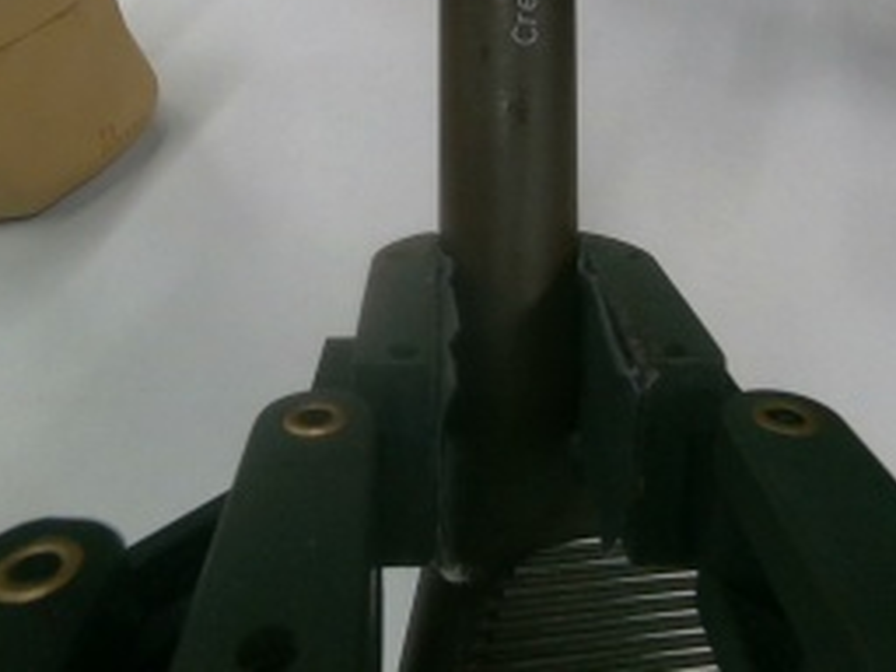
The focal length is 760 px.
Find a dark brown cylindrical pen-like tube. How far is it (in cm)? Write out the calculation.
Position in the image: (509, 85)
Endpoints: (442, 202), (575, 202)
Apparent size = 575 - 442 = 133 px
Real size ≈ 1.5 cm
Distance from the camera = focal length · real size / apparent size = 760 · 1.5 / 133 = 8.6 cm
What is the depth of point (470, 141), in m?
0.08
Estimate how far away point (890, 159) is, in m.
0.30
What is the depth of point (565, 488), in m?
0.09
